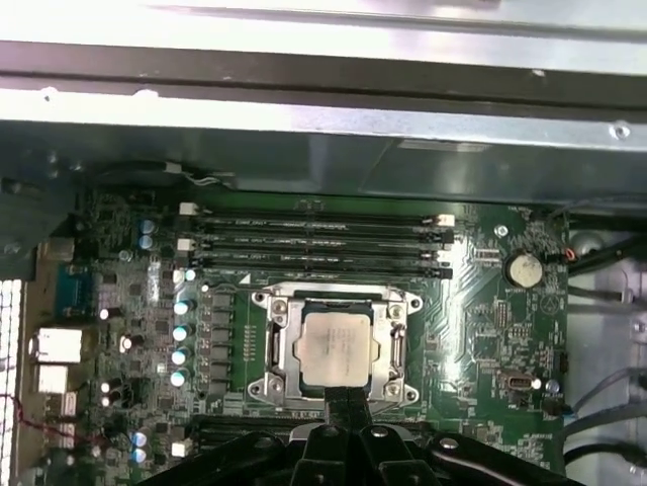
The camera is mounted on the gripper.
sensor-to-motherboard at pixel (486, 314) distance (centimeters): 24.5
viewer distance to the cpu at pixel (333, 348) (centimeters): 23.4
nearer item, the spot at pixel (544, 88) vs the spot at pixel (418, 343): spot at pixel (544, 88)
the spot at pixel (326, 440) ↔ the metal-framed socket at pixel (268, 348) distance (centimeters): 13.3
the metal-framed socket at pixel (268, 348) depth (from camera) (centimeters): 23.3
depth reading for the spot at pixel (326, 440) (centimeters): 10.4
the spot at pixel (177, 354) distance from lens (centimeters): 23.1
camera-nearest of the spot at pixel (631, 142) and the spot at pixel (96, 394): spot at pixel (631, 142)
